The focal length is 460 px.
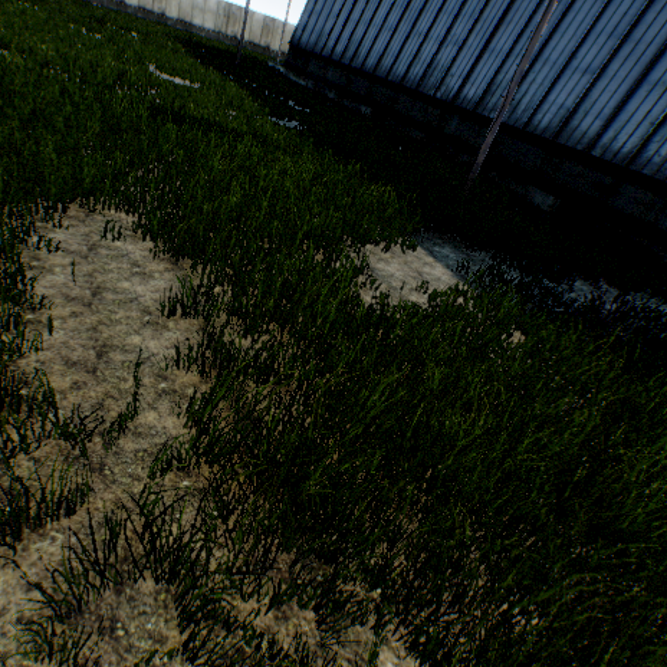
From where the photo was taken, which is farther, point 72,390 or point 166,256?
point 166,256

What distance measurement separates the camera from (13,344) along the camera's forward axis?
132 inches

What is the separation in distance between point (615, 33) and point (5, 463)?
65.6 feet

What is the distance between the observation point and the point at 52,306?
13.6 feet

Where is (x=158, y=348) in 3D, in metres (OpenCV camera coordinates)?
(-1.62, 0.14, 4.14)

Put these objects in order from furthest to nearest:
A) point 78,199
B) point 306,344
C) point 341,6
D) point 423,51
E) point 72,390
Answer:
point 341,6 > point 423,51 > point 78,199 > point 306,344 > point 72,390

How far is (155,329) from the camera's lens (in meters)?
4.35

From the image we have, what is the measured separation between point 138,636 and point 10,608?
63cm

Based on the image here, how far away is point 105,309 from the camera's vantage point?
4365mm

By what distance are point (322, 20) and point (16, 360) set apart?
35191 millimetres

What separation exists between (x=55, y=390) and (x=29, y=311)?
111cm

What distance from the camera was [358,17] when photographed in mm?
27586

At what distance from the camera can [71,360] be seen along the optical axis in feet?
12.0

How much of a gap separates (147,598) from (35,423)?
131 cm

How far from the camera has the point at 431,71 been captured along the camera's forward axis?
2194cm

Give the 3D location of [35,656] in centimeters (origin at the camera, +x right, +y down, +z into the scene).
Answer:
(-137, 148, 204)

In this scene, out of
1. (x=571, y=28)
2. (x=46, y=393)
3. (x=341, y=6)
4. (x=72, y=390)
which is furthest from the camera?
(x=341, y=6)

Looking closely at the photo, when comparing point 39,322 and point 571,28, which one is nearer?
point 39,322

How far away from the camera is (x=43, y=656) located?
80.3 inches

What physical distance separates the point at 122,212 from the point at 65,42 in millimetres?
13634

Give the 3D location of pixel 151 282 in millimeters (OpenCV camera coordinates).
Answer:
(-2052, -573, 5037)

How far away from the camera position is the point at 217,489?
2.98 meters

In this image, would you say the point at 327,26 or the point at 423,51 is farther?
the point at 327,26
